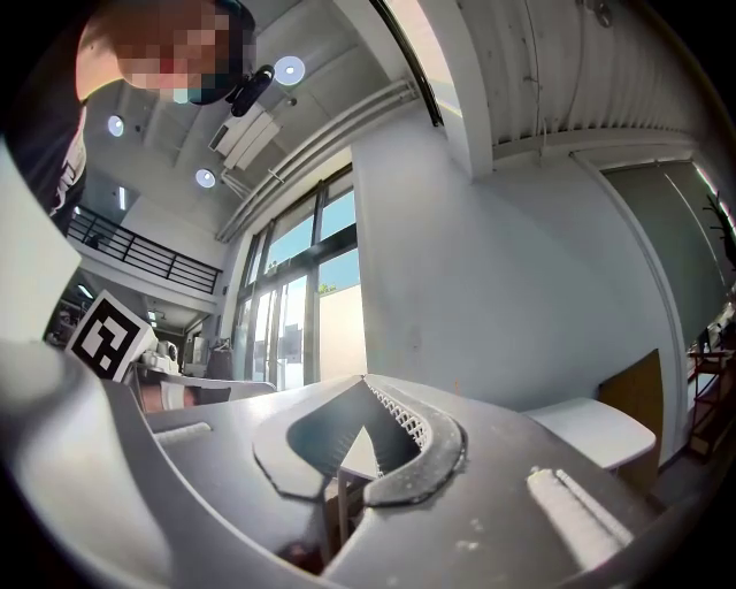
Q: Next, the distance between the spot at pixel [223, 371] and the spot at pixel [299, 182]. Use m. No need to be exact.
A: 3.9 metres
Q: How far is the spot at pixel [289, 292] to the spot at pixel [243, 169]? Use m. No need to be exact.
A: 3.4 metres
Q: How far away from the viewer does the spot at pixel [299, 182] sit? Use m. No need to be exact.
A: 3.2 metres
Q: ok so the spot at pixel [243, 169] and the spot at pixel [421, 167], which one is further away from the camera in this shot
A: the spot at pixel [243, 169]
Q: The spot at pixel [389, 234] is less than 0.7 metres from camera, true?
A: nope
